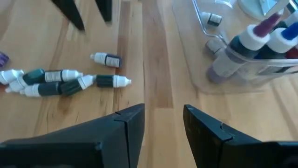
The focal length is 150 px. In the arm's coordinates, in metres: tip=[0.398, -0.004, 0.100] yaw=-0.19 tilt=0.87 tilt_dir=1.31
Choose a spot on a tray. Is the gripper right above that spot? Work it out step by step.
Tray: pixel (219, 74)
Spot straight below the gripper: (152, 138)
Gap right in the image ~ 0.105 m
Gap up in the image ~ 0.095 m
Image right, in the arm's axes = (cos(yaw), sin(yaw)) = (cos(-0.19), sin(-0.19)) = (0.982, -0.189)
Image up, in the arm's axes = (-sin(yaw), cos(yaw)) = (0.189, 0.982)
Move = gap right * image right + gap up * image up = 0.105 * (0.982, -0.189) + 0.095 * (0.189, 0.982) = (0.121, 0.073) m
Goal = tip + move = (0.398, -0.004) + (0.121, 0.073) = (0.519, 0.069) m
Length of the move = sqrt(0.121**2 + 0.073**2) = 0.141 m
Lined up (within 0.02 m)? 0.141 >= 0.02, so no
